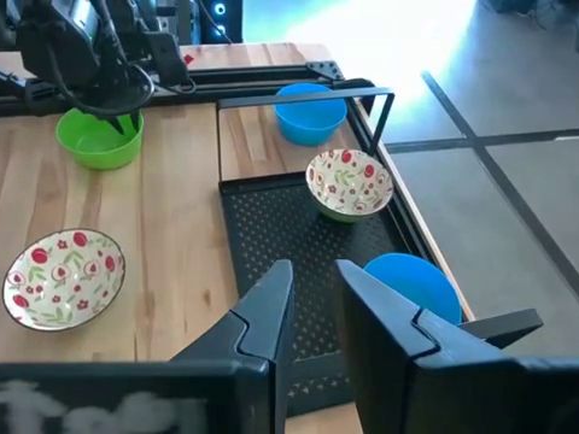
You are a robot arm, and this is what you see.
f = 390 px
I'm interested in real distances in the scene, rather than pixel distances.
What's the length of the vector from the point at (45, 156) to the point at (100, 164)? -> Approx. 96 mm.
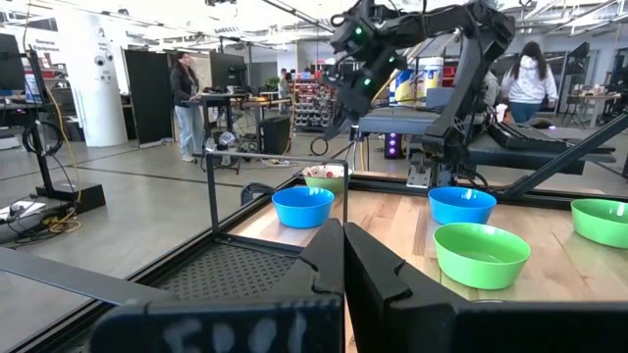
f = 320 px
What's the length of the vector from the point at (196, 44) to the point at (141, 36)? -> Approx. 726 mm.
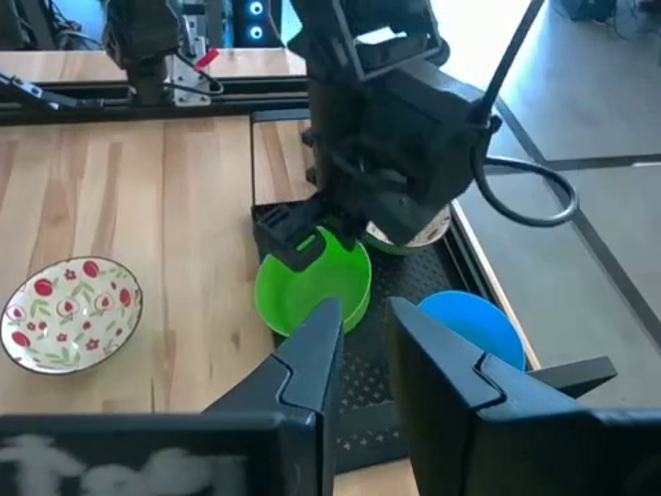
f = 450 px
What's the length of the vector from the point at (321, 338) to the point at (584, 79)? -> Approx. 3085 mm.
